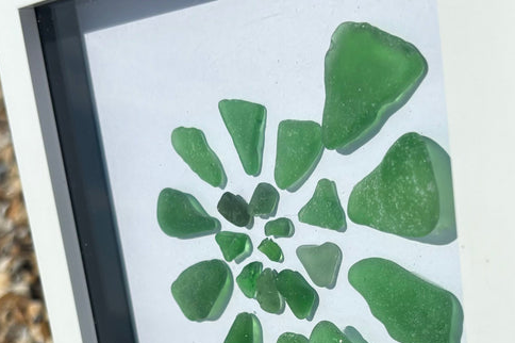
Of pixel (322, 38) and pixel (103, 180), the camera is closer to pixel (322, 38).
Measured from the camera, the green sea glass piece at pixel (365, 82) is 45 cm away.
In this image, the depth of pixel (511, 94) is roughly 41 cm.
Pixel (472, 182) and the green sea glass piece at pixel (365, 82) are 5 cm apart.
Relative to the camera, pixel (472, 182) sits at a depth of 42 cm.
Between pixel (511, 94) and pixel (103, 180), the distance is 19 cm.
